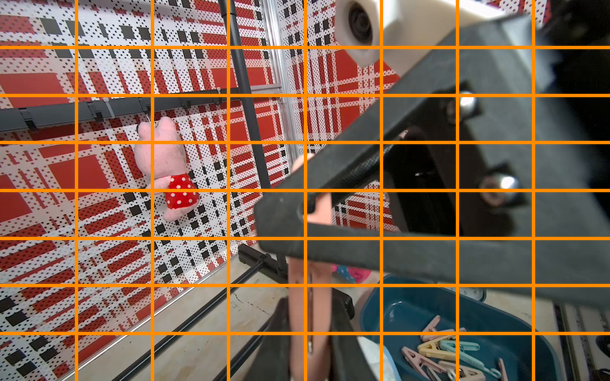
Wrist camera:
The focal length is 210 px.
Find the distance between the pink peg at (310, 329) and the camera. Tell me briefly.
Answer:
It's about 6.8 centimetres away.
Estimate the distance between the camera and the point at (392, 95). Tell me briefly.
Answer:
Roughly 5.7 centimetres from the viewpoint.
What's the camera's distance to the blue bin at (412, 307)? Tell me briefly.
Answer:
Roughly 43.6 centimetres.
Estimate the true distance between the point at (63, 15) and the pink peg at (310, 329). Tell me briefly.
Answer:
roughly 62.7 centimetres
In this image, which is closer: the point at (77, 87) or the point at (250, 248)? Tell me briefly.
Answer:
Going with the point at (77, 87).
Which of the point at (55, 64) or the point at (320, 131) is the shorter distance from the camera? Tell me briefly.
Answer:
I'd say the point at (55, 64).
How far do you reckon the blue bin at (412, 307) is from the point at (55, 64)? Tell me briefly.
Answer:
Around 79.3 centimetres.
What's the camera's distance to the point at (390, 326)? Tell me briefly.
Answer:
41.1 centimetres.
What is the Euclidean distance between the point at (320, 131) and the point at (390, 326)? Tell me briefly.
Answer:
They're about 55.6 centimetres apart.
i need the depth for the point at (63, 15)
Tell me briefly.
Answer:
About 37.9 centimetres.
